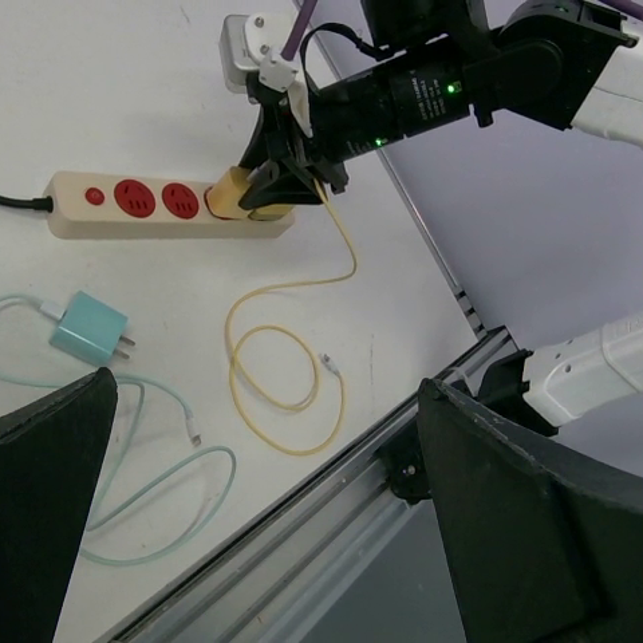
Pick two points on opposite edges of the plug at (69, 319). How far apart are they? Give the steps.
Real span: about 6.8 cm
Opposite edges: (40, 306), (120, 344)
Span in pixels = sqrt((120 - 40)^2 + (344 - 306)^2) = 89 px
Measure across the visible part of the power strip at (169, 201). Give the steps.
Real span: about 5.1 cm
Opposite edges: (168, 237), (171, 180)
Span in pixels = sqrt((171 - 168)^2 + (237 - 180)^2) = 57 px
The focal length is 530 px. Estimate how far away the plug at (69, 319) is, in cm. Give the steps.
Depth = focal length * real span / span in pixels = 530 * 6.8 / 89 = 40.5 cm
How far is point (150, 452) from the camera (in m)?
0.406
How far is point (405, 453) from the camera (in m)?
0.557
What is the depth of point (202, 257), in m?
0.506
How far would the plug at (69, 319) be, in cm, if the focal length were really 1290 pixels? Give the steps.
Depth = focal length * real span / span in pixels = 1290 * 6.8 / 89 = 98.6 cm
